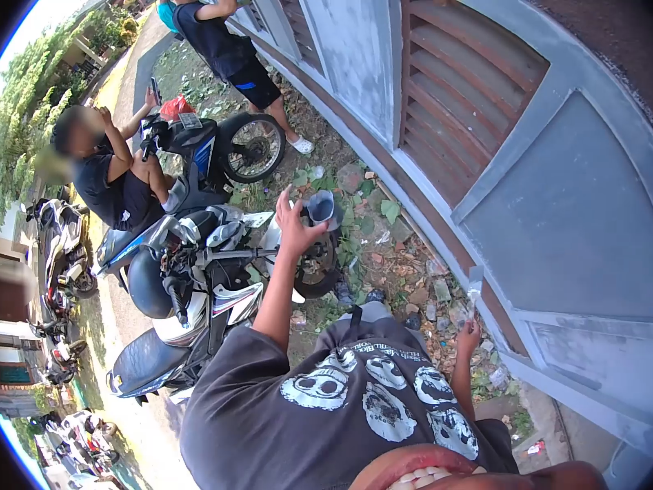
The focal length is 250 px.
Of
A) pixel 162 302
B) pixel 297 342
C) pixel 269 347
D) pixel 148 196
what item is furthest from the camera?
pixel 297 342

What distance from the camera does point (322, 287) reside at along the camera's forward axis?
1407 mm

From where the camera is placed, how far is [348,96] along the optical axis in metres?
1.047

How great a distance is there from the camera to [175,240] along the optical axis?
69.5 centimetres

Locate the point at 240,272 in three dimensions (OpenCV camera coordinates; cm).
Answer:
(-40.7, 13.0, 113.2)

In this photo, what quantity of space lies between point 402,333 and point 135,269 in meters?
0.854

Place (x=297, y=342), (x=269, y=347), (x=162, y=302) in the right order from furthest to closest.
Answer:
(x=297, y=342), (x=162, y=302), (x=269, y=347)

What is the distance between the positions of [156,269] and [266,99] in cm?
116.5

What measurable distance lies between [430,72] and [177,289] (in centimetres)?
90.9

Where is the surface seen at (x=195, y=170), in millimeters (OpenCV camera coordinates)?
(-861, -481, 1426)

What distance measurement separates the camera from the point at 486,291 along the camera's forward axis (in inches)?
38.31

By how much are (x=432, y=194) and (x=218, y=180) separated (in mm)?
1293

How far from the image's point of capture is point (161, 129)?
101.8 cm

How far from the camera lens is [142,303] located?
672 millimetres

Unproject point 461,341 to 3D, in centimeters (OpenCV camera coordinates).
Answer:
(38.7, 28.0, 61.0)

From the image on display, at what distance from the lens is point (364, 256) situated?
1576 mm

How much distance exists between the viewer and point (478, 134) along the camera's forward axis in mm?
499

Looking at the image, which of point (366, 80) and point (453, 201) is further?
point (453, 201)

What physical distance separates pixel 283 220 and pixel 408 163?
2.284ft

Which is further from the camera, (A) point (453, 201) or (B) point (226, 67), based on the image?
(B) point (226, 67)

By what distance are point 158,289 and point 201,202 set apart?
94.7 centimetres

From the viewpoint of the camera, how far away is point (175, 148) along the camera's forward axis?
1.136 metres

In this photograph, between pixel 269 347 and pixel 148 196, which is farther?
pixel 148 196
